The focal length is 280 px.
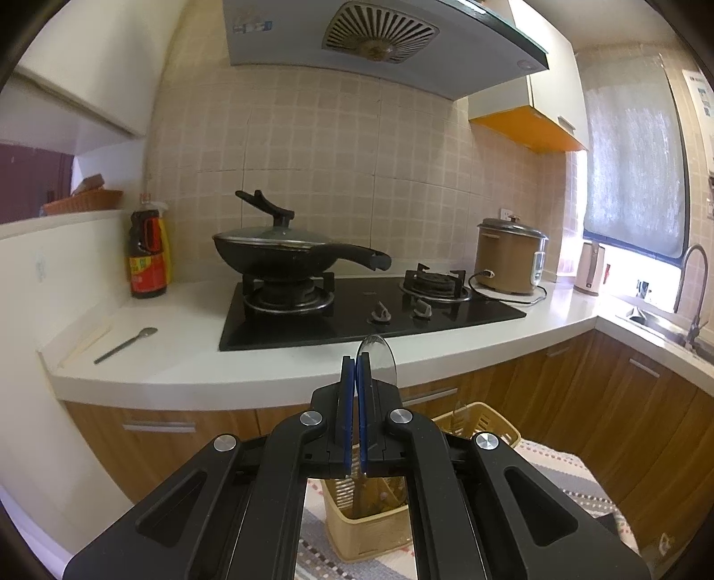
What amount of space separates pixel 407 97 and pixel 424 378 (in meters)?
0.980

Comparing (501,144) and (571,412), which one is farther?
(501,144)

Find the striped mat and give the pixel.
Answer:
(562, 468)

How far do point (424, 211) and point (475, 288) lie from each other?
0.358 metres

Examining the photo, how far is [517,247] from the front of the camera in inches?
31.29

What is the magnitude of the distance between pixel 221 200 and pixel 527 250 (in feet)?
3.319

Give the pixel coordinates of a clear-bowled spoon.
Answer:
(379, 357)

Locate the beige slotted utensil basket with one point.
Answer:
(483, 423)

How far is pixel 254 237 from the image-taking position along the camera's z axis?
0.478m

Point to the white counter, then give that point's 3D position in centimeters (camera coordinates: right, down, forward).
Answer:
(178,370), at (-26.1, 11.0, 33.0)

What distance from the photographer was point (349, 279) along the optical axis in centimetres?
87.6

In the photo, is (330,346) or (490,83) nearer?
(330,346)

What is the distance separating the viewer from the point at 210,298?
636 millimetres

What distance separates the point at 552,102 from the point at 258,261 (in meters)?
1.171

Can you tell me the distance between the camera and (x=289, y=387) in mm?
359

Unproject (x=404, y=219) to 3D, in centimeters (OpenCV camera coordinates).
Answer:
(17.5, -28.2, 98.6)

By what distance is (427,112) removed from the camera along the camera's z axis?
880 millimetres

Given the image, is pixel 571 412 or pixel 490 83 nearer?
pixel 490 83

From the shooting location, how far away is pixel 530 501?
4.4cm

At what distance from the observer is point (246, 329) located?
47.8cm

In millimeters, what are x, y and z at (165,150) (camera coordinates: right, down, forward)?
(-618, -468, 635)
